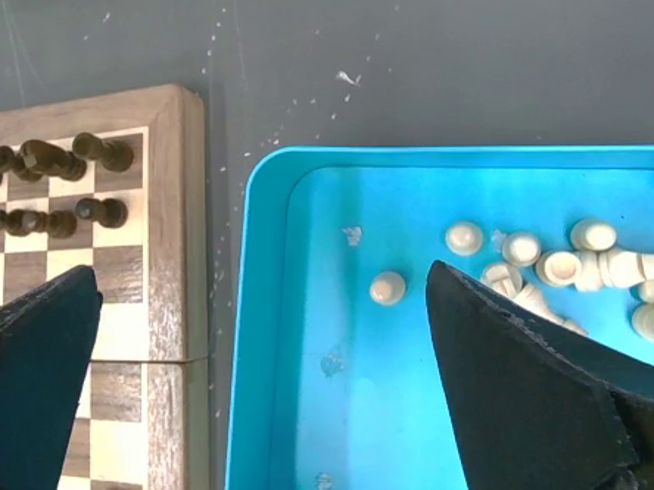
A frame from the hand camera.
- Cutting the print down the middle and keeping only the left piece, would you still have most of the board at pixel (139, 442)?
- Yes.
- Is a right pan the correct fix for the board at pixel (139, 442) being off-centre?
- No.
